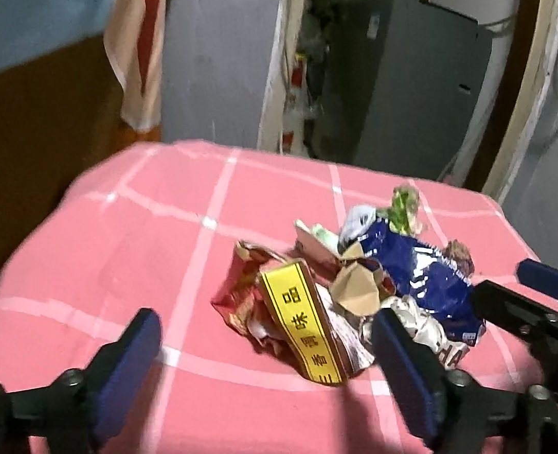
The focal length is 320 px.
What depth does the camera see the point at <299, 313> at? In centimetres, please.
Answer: Approx. 12.9 centimetres.
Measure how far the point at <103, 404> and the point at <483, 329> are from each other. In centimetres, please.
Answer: Approx. 21.2 centimetres.
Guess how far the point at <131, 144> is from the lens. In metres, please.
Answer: Approx. 0.398 metres.
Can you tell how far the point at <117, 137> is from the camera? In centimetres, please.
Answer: Approx. 33.9 centimetres.
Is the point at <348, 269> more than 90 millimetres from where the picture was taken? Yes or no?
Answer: Yes.
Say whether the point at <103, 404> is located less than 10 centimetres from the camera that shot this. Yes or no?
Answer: Yes.
